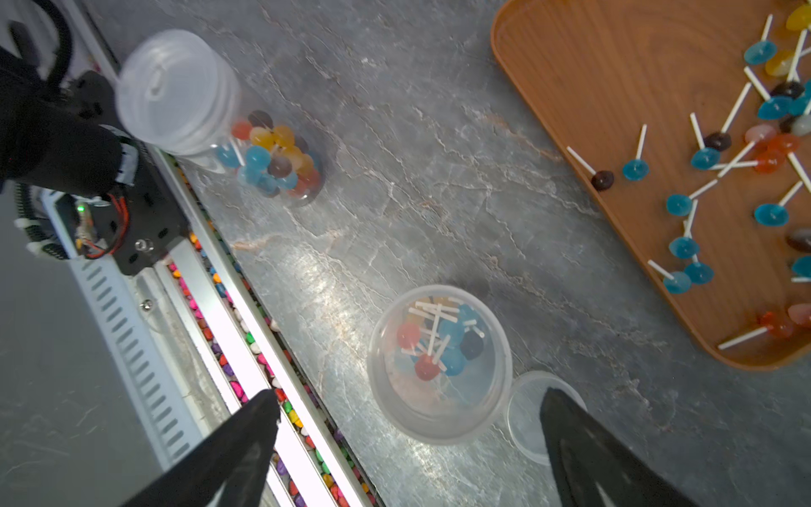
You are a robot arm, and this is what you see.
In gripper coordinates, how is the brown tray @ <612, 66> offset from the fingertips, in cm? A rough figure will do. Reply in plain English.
It's 16 centimeters right, 11 centimeters up and 20 centimeters forward.
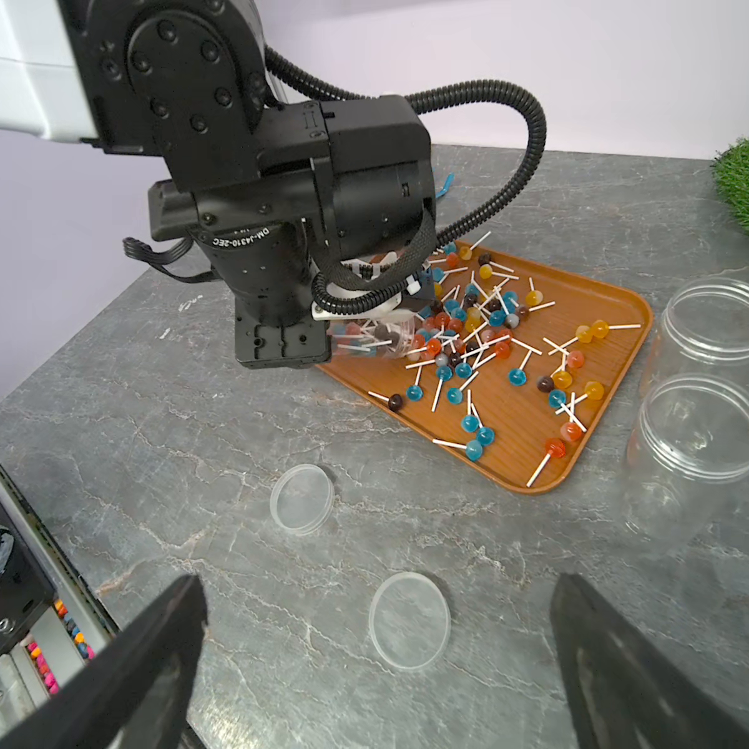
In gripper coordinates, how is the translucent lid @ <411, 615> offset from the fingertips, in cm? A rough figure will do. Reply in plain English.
It's 2 centimeters right, 19 centimeters down and 13 centimeters forward.
